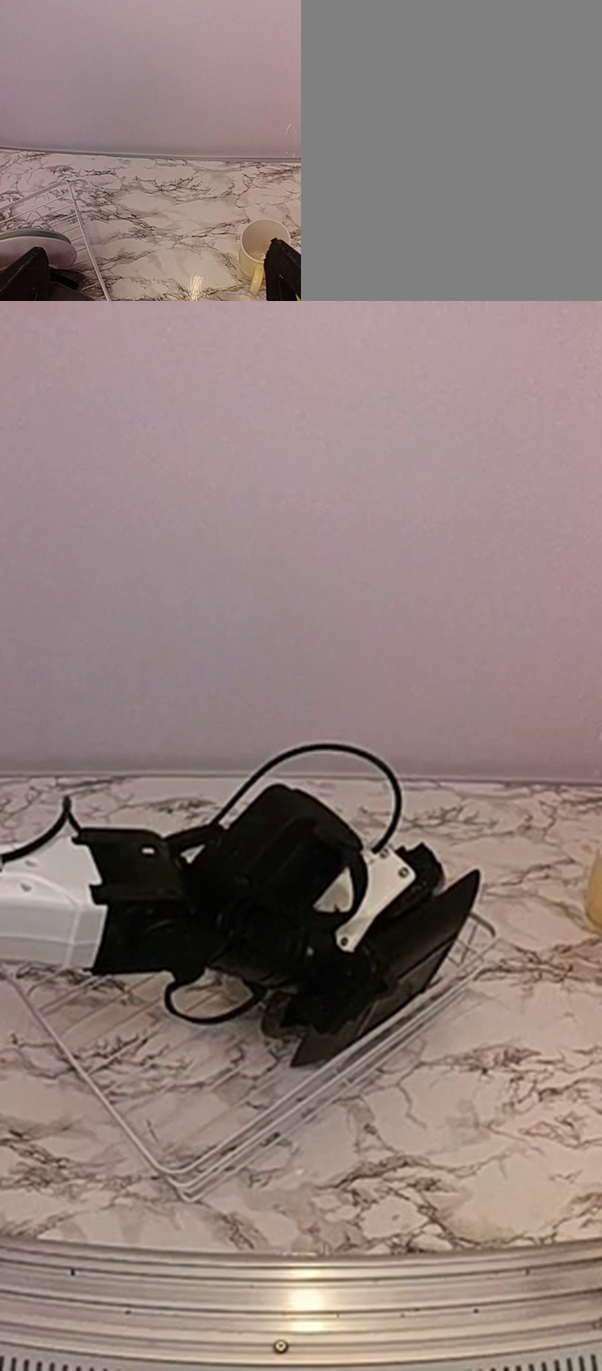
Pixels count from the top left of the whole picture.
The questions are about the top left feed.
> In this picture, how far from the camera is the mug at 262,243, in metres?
I'd say 0.389 m.
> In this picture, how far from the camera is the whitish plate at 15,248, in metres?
I'd say 0.297 m.
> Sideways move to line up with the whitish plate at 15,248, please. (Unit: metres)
Estimate: 0.193 m left.
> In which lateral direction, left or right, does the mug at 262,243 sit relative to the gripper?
Hmm, right.
